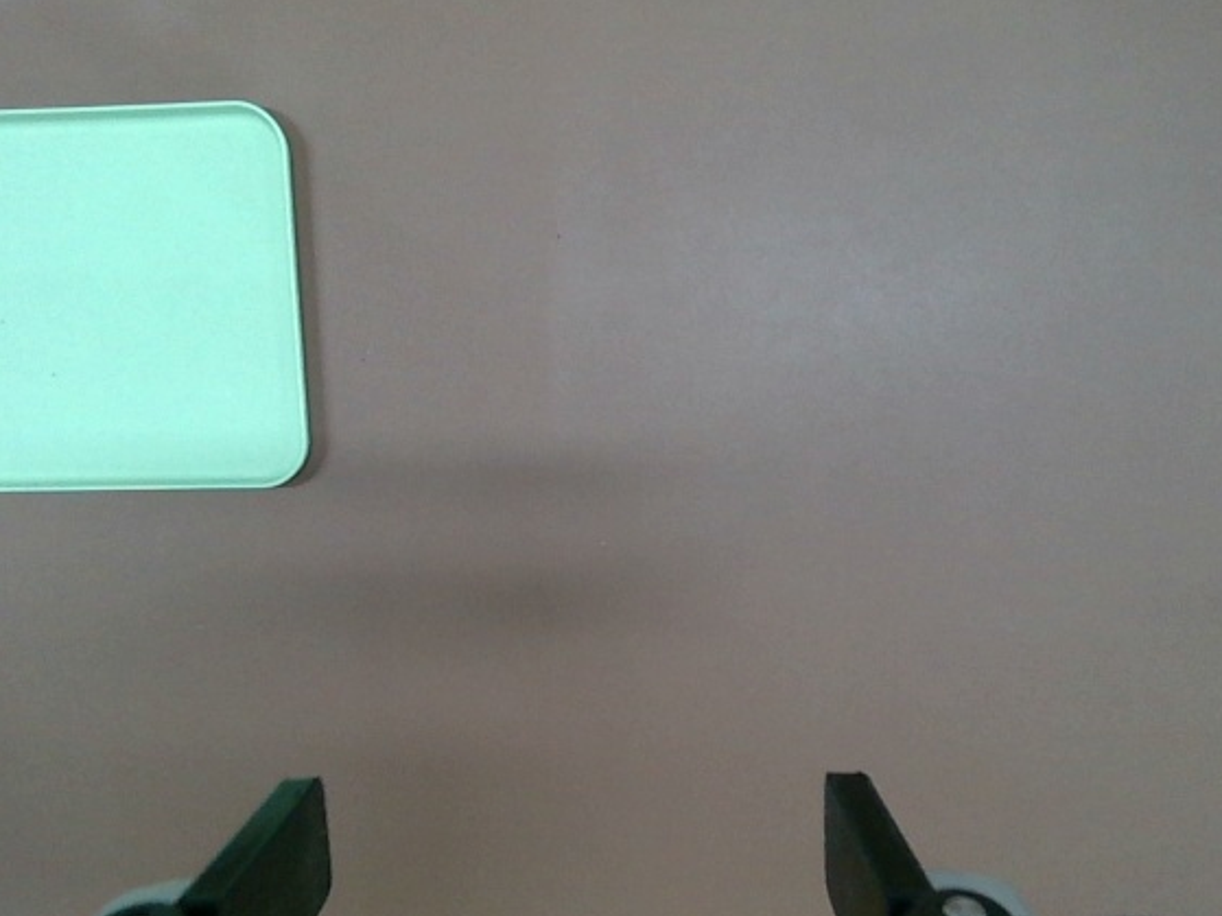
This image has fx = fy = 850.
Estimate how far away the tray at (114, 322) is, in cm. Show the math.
Physical span ≈ 26.7 cm
Edges: (112, 107), (118, 488)
Span in the image = √((118 − 112)² + (488 − 107)²) = 381 px
Distance from the camera = focal length × physical span / span in the image = 850 × 26.7 / 381 = 59.6 cm
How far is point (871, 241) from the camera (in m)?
0.566
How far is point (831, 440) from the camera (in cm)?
58.5
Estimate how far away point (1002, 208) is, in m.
0.558
